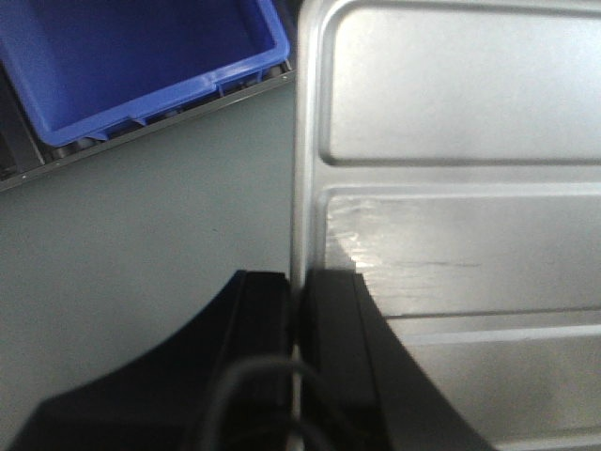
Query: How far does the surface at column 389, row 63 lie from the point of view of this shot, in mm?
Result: 110 mm.
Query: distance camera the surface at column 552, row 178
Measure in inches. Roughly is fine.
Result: Approximately 5 in.
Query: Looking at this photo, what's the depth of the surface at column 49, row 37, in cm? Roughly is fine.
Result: Around 76 cm.
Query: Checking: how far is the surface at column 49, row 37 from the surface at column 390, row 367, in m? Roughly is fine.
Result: 0.86 m
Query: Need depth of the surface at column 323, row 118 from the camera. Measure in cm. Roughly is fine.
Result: Looks like 11 cm.
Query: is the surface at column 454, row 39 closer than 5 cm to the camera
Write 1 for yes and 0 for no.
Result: 0
